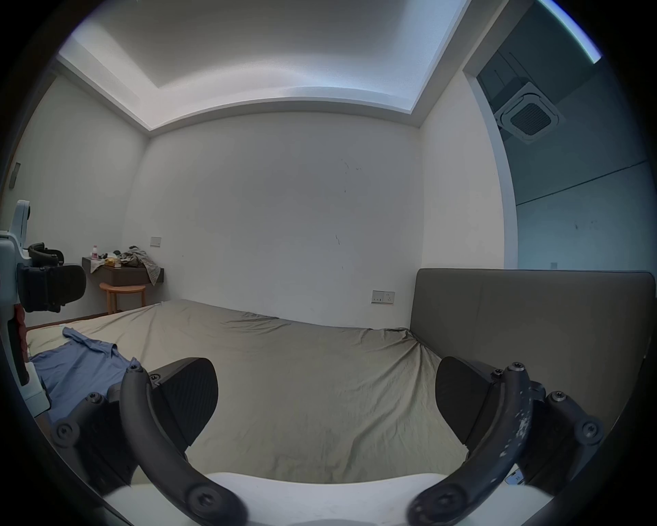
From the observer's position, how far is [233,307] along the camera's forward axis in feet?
4.78

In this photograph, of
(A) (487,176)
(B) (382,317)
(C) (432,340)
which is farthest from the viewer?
(B) (382,317)

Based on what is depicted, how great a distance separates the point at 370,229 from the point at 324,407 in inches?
48.86

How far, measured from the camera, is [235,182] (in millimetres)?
1472

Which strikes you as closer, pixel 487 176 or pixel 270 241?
pixel 487 176

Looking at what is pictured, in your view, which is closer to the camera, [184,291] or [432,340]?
[432,340]

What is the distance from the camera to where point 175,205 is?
1.47 metres

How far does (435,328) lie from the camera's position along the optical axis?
100.9 cm

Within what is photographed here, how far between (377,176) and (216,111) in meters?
1.78

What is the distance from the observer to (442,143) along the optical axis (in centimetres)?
110.2

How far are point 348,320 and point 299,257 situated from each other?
61.1 centimetres

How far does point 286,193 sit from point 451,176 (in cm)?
123.0

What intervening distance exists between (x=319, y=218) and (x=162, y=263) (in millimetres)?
1604

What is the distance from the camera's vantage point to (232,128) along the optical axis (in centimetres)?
148.5

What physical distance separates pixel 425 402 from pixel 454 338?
1.334 ft

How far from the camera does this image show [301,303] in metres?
1.46

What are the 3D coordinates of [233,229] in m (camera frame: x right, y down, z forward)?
(-0.787, -0.284, 1.465)

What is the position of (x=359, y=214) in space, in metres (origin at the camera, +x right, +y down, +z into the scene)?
(0.242, -0.379, 1.467)

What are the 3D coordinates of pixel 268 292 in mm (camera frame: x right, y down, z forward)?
(-466, 223, 1457)

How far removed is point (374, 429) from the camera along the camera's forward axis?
16.27 inches

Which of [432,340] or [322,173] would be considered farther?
[322,173]

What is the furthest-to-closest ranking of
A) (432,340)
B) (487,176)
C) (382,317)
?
(382,317) > (432,340) > (487,176)

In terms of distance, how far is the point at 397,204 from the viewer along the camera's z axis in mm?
1469
